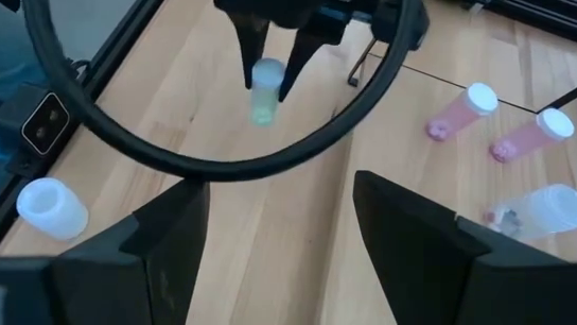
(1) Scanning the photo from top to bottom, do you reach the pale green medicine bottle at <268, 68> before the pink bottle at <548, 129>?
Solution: yes
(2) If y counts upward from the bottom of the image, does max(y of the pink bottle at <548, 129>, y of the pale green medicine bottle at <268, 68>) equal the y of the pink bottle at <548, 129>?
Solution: no
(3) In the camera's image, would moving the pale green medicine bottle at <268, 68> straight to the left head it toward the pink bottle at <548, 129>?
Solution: no
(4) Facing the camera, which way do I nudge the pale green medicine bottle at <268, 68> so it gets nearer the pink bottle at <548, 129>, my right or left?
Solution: left
